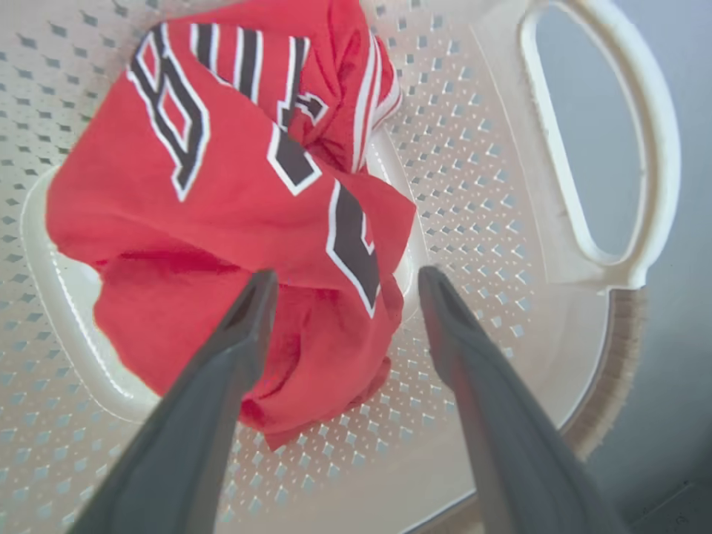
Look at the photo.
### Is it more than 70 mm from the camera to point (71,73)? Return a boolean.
True

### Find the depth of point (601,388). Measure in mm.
154 mm.

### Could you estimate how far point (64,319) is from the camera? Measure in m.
0.217 m.

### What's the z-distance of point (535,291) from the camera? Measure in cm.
20.3 cm.

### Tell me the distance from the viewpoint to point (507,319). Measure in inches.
8.6 in.

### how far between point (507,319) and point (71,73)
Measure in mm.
255 mm.

